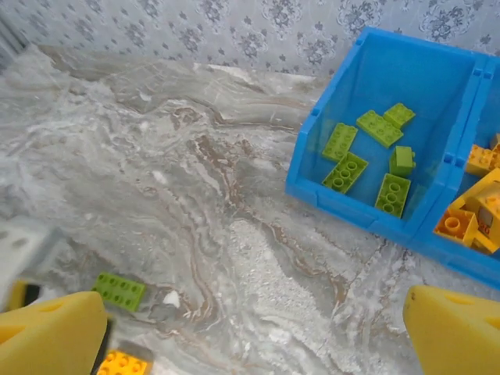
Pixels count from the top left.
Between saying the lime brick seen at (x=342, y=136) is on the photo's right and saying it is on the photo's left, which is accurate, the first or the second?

The first

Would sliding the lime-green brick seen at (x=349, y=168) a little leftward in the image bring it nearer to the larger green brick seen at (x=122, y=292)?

Yes

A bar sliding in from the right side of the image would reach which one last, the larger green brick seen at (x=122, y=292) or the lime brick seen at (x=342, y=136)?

The larger green brick

